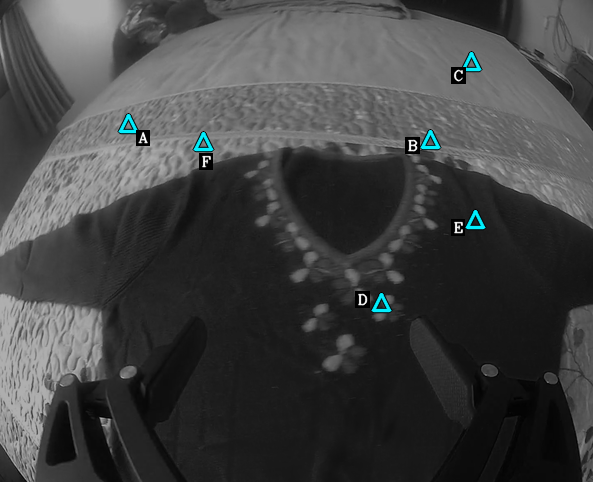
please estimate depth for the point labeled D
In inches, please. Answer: The depth is 7.6 inches.
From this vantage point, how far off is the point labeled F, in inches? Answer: The point labeled F sits about 12.9 inches away.
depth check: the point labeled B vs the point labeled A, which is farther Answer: The point labeled A is deeper.
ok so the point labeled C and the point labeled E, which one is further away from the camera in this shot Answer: The point labeled C, by depth.
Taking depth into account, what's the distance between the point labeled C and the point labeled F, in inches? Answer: It's about 28.7 inches.
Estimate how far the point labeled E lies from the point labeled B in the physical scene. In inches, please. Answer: Straight line: 5.6 inches.
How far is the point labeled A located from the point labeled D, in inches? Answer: 21.1 inches or so.
